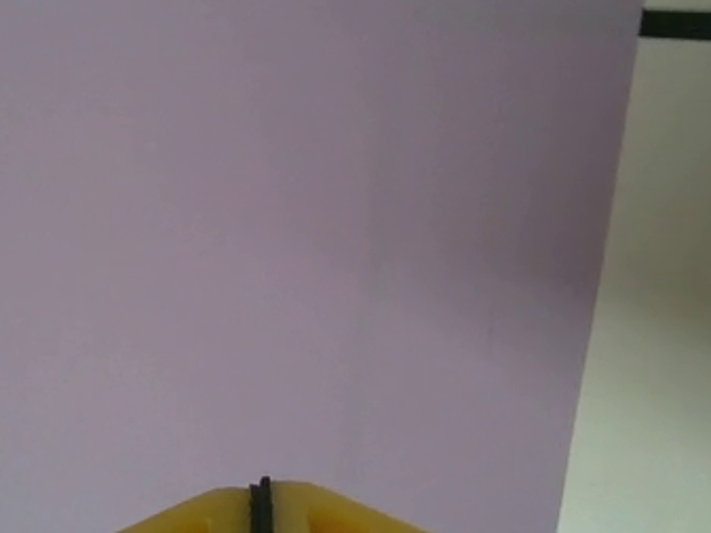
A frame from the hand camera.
distance between point (x=70, y=97) and point (x=231, y=468) (mm)	81
depth reading for point (x=568, y=47) (mm)	124
point (x=70, y=97) camera depth (mm)	161
estimated depth of point (x=231, y=468) (mm)	165
